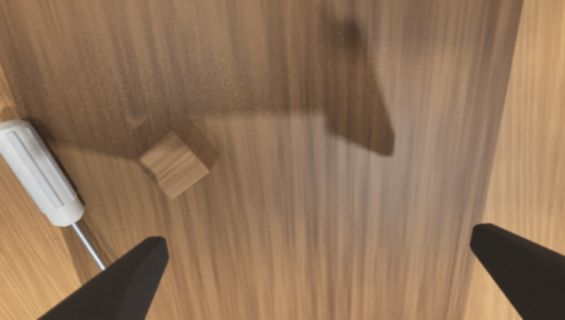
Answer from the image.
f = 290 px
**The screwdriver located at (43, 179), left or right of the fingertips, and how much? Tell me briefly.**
I'd say 11.7 cm to the left.

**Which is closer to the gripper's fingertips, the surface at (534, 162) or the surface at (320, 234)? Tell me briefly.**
Nearer: the surface at (320, 234)

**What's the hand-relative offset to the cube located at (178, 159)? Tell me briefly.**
Head 5.3 cm to the left, 1.9 cm up and 2.9 cm forward.

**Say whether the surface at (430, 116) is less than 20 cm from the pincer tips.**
Yes.

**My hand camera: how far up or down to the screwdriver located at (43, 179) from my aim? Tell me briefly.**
0.6 cm up in the tool frame.

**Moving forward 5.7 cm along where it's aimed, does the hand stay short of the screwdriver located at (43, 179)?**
No.

